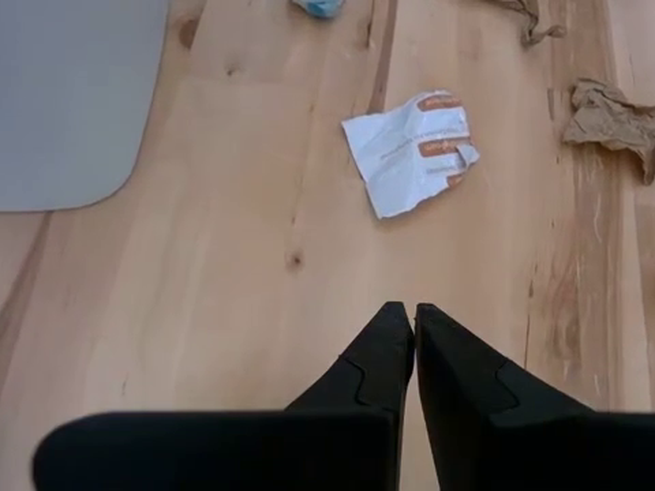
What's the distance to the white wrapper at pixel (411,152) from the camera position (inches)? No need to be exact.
10 in.
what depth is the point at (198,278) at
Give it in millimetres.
250 mm.
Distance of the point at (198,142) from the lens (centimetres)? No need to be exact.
28 cm.
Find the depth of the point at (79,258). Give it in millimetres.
250 mm.
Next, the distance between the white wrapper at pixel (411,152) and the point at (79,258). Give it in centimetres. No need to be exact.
19 cm.
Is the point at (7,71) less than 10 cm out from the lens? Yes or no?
No.
